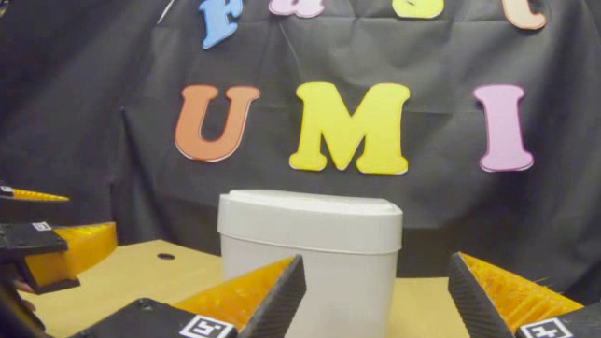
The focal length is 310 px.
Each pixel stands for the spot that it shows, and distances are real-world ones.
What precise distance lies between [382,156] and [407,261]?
0.359 meters

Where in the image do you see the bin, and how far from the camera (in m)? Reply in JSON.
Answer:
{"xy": [314, 278], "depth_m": 0.278}

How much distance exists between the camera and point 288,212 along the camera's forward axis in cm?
27.9

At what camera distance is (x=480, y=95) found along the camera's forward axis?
0.727 m

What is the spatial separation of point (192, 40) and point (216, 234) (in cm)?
88.5

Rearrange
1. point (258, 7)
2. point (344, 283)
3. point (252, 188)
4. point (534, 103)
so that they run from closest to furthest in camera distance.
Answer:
point (344, 283), point (534, 103), point (252, 188), point (258, 7)

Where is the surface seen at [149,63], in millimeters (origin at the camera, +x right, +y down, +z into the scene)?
(-706, -481, 1126)

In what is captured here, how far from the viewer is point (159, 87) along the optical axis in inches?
43.27

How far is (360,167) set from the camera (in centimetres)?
84.7

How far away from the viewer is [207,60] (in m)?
1.081

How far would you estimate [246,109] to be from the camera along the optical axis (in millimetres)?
987

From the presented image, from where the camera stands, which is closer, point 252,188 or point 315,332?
point 315,332

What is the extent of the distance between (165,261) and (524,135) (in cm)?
112.0

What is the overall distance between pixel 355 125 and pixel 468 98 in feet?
1.183

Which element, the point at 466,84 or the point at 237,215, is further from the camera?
the point at 466,84

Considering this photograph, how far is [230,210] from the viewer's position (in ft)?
0.954

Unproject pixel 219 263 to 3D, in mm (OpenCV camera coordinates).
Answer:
(-265, 333, 865)

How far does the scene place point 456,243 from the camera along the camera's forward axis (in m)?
0.736
